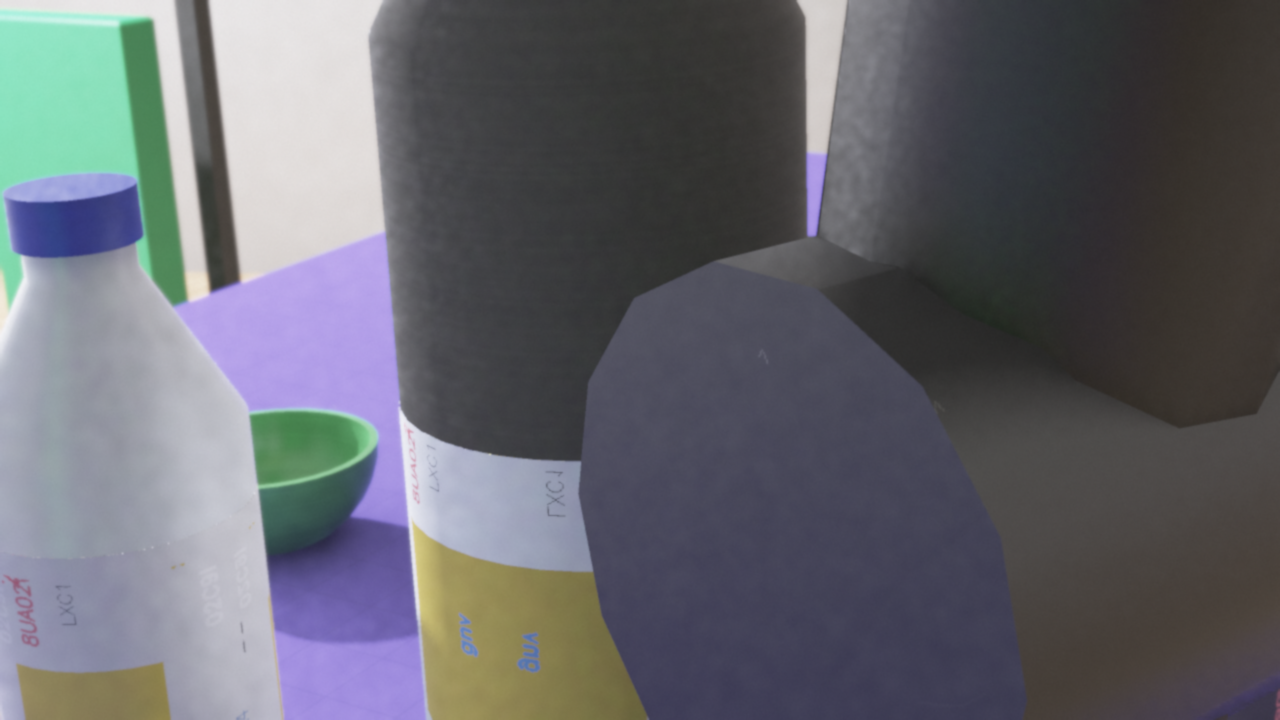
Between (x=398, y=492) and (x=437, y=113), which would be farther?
(x=398, y=492)

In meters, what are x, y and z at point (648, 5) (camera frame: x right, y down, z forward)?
(0.002, -0.064, 0.319)

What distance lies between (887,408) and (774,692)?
0.057 m

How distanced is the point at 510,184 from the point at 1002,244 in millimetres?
115

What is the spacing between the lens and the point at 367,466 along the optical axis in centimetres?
67.7

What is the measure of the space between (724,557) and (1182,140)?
3.64 inches

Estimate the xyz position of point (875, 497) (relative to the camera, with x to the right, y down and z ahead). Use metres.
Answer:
(0.032, 0.019, 0.241)

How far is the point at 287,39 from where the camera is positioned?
3448 millimetres

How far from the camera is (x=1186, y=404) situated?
0.247 metres

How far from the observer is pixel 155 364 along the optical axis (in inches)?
16.08

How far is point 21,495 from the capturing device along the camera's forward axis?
39.9 centimetres

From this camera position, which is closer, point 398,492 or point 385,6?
point 385,6

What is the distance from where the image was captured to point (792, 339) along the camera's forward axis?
24.7 cm

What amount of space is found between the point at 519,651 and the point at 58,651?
0.402 feet

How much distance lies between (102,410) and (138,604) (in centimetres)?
4.6

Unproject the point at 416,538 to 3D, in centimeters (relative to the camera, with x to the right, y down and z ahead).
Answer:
(-4.7, 3.8, 37.4)

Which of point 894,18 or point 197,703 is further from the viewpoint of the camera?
point 197,703

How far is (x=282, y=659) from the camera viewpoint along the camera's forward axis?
1.969ft

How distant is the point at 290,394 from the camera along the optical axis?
0.861 m

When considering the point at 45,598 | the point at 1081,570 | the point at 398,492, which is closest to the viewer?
the point at 1081,570

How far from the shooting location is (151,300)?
41.5 centimetres

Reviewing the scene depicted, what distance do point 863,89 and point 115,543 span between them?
0.228 m

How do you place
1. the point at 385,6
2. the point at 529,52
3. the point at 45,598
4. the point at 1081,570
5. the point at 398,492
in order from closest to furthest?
the point at 1081,570, the point at 529,52, the point at 385,6, the point at 45,598, the point at 398,492
